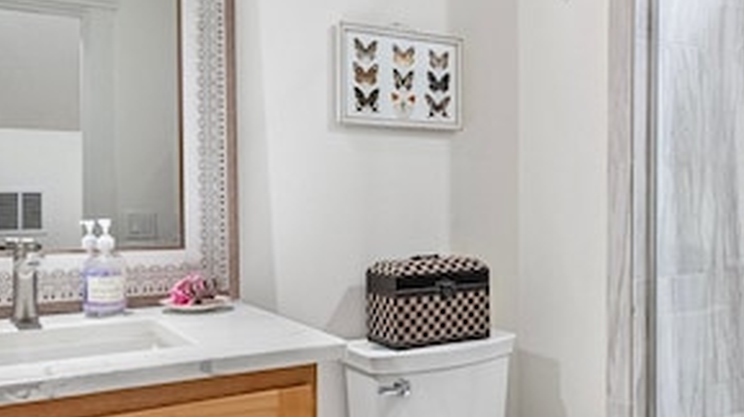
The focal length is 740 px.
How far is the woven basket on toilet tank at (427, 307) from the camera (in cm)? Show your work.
Edges: (365, 302), (490, 302)
Actual size ~ 31.6 cm
Size in the image = 490 - 365 = 125 px
Depth = focal length * actual size / size in the image = 740 * 31.6 / 125 = 187.1 cm
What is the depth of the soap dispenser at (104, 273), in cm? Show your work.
Edges: (101, 218), (105, 317)
Actual size ~ 21.2 cm
Size in the image = sqrt((105 - 101)**2 + (317 - 218)**2) = 99 px
Depth = focal length * actual size / size in the image = 740 * 21.2 / 99 = 158.5 cm
